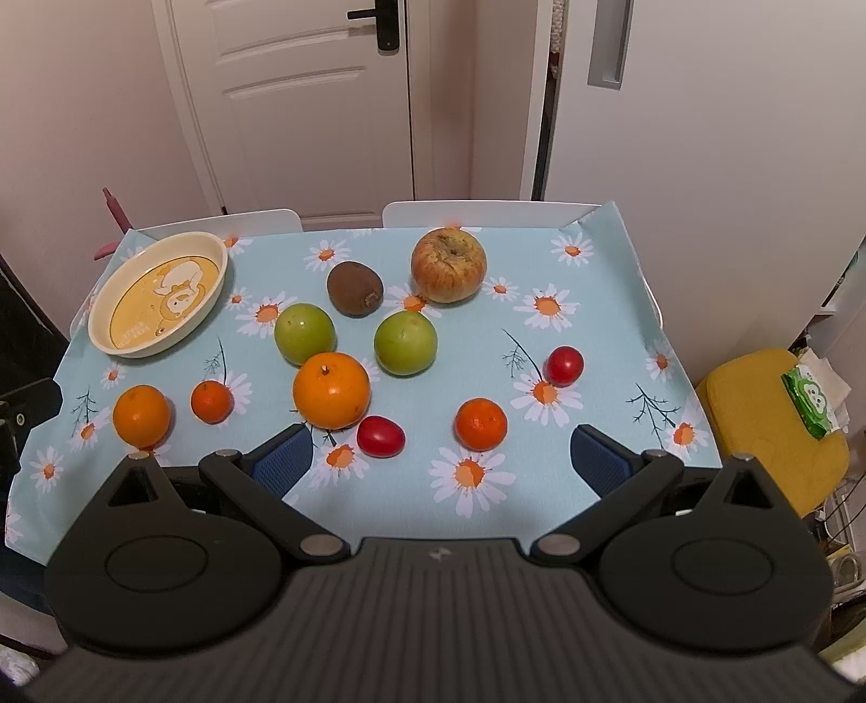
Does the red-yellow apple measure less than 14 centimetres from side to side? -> Yes.
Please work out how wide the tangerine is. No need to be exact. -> Just about 4 centimetres.
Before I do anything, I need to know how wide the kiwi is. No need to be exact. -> 5 centimetres wide.
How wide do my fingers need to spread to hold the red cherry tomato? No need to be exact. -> That'd be about 4 centimetres.
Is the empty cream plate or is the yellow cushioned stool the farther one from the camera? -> The yellow cushioned stool is further away.
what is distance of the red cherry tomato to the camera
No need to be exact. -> Somewhere near 28 centimetres.
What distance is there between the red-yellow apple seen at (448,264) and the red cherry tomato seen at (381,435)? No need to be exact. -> It's about 16 centimetres.
